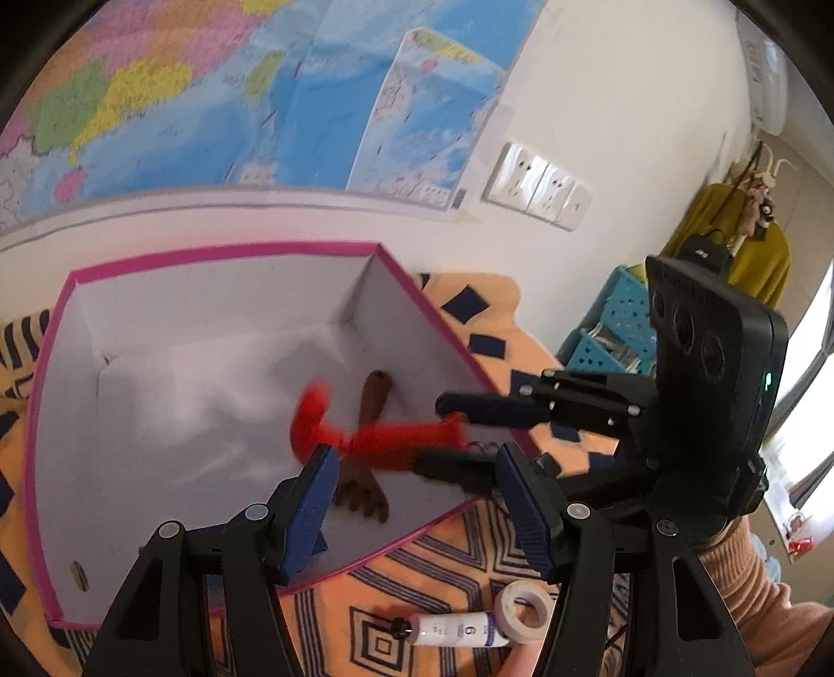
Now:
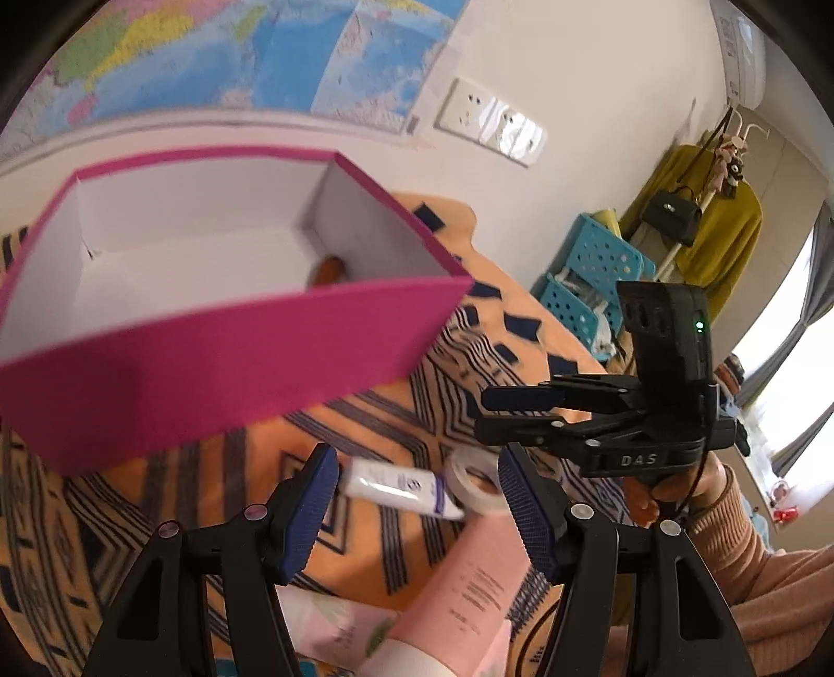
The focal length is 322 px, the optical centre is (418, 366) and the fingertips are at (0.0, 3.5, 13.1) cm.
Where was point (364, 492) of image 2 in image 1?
[429, 642]
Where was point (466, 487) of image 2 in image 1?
[513, 625]
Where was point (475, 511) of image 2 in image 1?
[519, 642]
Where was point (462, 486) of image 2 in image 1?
[509, 624]
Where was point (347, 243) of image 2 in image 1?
[394, 357]
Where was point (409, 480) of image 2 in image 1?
[467, 627]
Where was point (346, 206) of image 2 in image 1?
[390, 311]
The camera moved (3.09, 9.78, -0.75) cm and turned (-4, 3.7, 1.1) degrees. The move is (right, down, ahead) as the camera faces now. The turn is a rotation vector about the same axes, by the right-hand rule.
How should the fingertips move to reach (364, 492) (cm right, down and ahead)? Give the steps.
In image 1: (429, 642)
Lens distortion: too large to triangulate
Estimated depth ≈ 17.1 cm
Right of the camera ≈ -3.1 cm
Down from the camera ≈ 7.2 cm
Offset = (right, down, depth) - fingertips = (-3.1, 7.2, 17.1) - (0.0, 3.5, 13.1) = (-3.1, 3.7, 4.0) cm
Between the fingers? no
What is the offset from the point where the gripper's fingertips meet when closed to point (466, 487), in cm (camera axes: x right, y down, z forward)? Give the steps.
In image 1: (513, 625)
Lens distortion: too large to triangulate
Estimated depth ≈ 18.9 cm
Right of the camera ≈ 3.0 cm
Down from the camera ≈ 7.6 cm
Offset = (right, down, depth) - fingertips = (3.0, 7.6, 18.9) - (0.0, 3.5, 13.1) = (3.0, 4.1, 5.8) cm
Between the fingers? no
